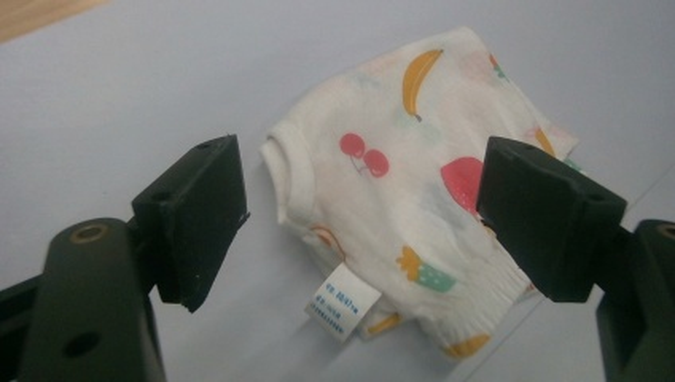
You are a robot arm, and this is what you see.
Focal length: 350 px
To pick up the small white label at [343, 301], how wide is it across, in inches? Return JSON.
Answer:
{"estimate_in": 0.8}
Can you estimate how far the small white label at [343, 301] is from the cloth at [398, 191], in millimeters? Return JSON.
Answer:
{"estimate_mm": 65}
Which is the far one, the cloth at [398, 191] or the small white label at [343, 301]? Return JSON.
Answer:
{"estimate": "cloth"}
